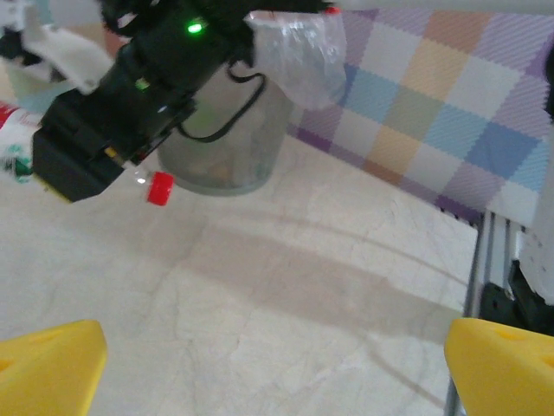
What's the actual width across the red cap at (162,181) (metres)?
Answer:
0.019
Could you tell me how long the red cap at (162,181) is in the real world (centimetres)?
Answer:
3.1
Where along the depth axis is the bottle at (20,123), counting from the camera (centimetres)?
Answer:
27.9
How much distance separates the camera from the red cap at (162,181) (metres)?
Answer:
0.319
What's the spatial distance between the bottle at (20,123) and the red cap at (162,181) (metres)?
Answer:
0.122
